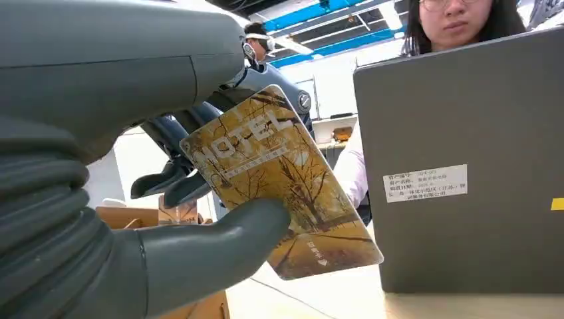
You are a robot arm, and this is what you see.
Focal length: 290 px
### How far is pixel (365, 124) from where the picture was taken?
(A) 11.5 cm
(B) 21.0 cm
B

